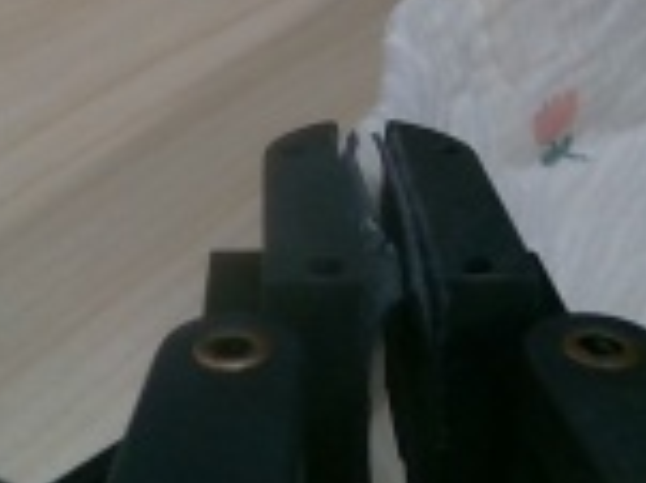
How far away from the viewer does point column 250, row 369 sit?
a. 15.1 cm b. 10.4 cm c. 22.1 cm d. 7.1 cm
d.
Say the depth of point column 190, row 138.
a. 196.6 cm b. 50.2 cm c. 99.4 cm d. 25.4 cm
d.
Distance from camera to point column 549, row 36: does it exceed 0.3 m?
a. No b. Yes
a.
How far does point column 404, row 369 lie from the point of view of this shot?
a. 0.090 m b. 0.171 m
a.
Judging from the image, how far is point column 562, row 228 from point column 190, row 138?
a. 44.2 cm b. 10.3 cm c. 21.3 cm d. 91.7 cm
b.
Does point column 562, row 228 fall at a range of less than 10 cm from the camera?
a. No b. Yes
a.
